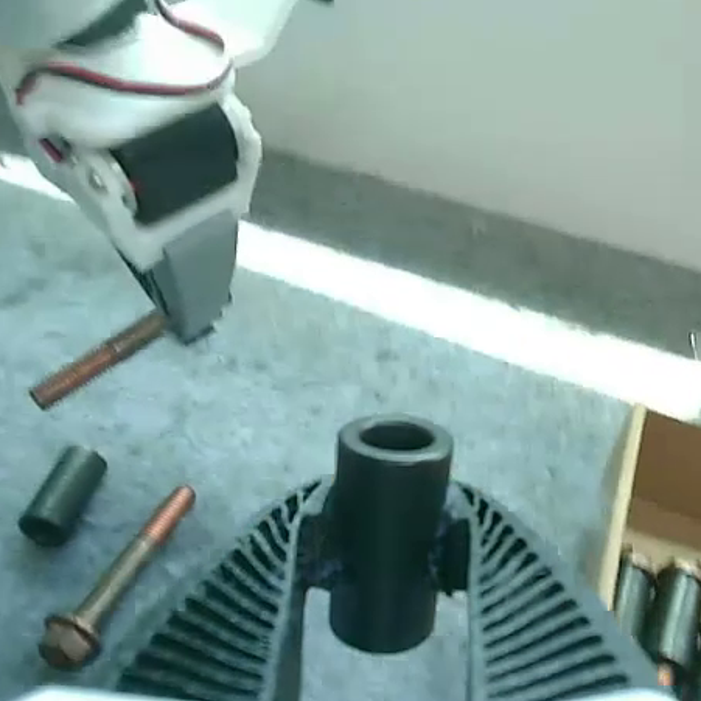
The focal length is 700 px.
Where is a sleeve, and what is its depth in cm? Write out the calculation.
Position in the image: (390, 564)
Edge pixels: (369, 651), (394, 416)
Apparent size = √((394 − 369)² + (651 − 416)²) = 236 px
True size ≈ 4.0 cm
Distance from the camera = focal length × true size / apparent size = 700 × 4.0 / 236 = 11.9 cm
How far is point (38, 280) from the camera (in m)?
0.369
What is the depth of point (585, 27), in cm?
40.5
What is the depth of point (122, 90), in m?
0.157
